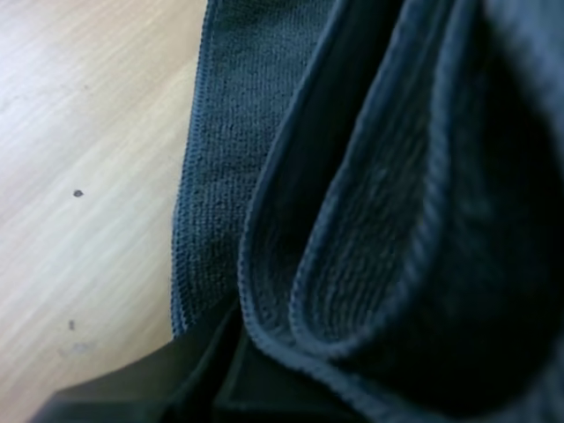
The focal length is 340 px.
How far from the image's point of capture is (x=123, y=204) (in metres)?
0.133

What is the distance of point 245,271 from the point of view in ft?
0.345

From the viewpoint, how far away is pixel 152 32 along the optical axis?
15.8cm

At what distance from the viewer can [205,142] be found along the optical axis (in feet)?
0.422

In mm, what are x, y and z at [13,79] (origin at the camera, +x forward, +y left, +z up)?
(142, 114, 57)

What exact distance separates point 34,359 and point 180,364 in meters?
0.082

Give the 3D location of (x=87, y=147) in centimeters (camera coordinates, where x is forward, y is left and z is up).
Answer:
(13.7, 8.0, 2.7)

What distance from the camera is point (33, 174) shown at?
13.1cm

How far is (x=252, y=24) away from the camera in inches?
5.69

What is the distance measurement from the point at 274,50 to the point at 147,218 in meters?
0.086

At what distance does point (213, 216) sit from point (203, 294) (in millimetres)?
27

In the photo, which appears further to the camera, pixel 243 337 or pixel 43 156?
pixel 43 156

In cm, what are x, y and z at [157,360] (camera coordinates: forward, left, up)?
(6.7, 2.6, -2.9)

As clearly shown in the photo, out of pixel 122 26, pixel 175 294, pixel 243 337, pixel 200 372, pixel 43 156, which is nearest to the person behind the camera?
pixel 200 372

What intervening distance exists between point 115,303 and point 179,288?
29 mm

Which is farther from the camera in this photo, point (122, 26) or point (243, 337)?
point (122, 26)

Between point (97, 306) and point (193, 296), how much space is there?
3.8cm

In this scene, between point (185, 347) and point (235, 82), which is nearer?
point (185, 347)

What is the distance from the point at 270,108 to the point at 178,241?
0.062 metres

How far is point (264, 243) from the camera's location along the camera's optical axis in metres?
0.108

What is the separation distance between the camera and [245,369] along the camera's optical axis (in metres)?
0.064

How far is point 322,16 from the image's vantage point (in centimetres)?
15.2

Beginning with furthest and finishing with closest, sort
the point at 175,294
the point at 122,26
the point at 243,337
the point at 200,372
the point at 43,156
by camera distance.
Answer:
1. the point at 122,26
2. the point at 43,156
3. the point at 175,294
4. the point at 243,337
5. the point at 200,372
